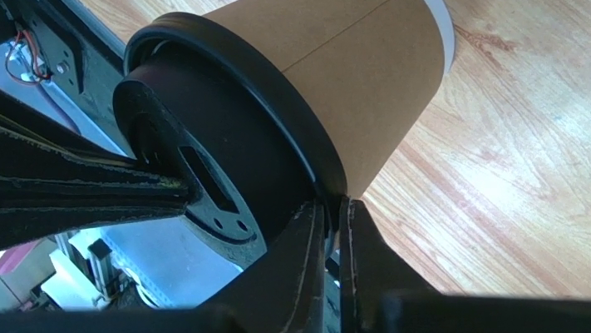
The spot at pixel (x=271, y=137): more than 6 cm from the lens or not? Yes.
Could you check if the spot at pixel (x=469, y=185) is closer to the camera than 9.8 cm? No.
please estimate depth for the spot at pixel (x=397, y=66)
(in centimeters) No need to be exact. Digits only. 17
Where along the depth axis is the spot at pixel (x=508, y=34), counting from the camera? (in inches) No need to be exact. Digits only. 7
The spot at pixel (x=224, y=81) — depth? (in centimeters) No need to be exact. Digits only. 14
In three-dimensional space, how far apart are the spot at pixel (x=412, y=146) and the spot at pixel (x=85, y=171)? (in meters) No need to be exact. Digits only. 0.15
